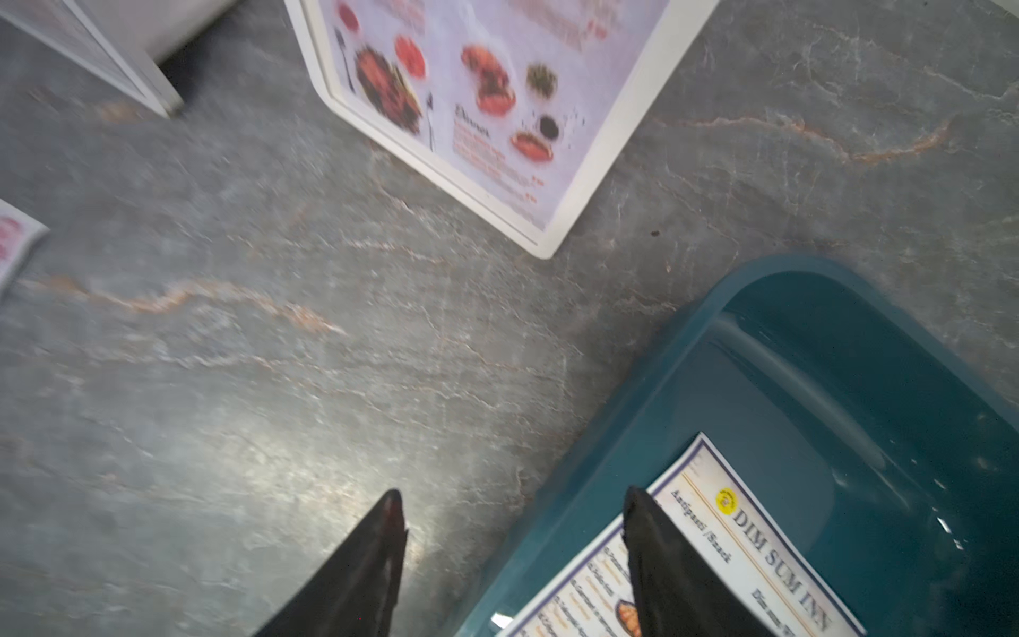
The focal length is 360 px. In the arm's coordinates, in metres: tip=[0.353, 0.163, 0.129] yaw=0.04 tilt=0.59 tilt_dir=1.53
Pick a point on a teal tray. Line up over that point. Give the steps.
Teal tray: at (854, 423)
Where the gripper would land: (502, 428)
Error right in the picture ≈ 0.210 m
Error up in the picture ≈ 0.004 m
Picture right, in the arm's axes = (cos(yaw), sin(yaw)) = (cos(0.04), sin(0.04)) = (0.999, 0.040)
Picture up, in the arm's axes = (-sin(yaw), cos(yaw)) = (-0.040, 0.999)
Move = error right × picture right + error up × picture up = 0.210 × (0.999, 0.040) + 0.004 × (-0.040, 0.999) = (0.210, 0.012) m
Goal = tip + move = (0.353, 0.163) + (0.210, 0.012) = (0.563, 0.175) m
Distance to move = √(0.210² + 0.012²) = 0.210 m
Lined up before the move (within 0.02 m)? 0.210 ≥ 0.02, so no
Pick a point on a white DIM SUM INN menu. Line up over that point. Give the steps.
White DIM SUM INN menu: at (585, 602)
Where the gripper would land: (502, 428)
Error right in the picture ≈ 0.048 m
Error up in the picture ≈ -0.087 m
Picture right, in the arm's axes = (cos(yaw), sin(yaw)) = (cos(0.04), sin(0.04)) = (0.999, 0.040)
Picture up, in the arm's axes = (-sin(yaw), cos(yaw)) = (-0.040, 0.999)
Move = error right × picture right + error up × picture up = 0.048 × (0.999, 0.040) + (-0.087) × (-0.040, 0.999) = (0.051, -0.085) m
Goal = tip + move = (0.353, 0.163) + (0.051, -0.085) = (0.404, 0.078) m
Distance to move = √(0.051² + (-0.085)²) = 0.099 m
Lined up before the move (within 0.02 m)? 0.099 ≥ 0.02, so no
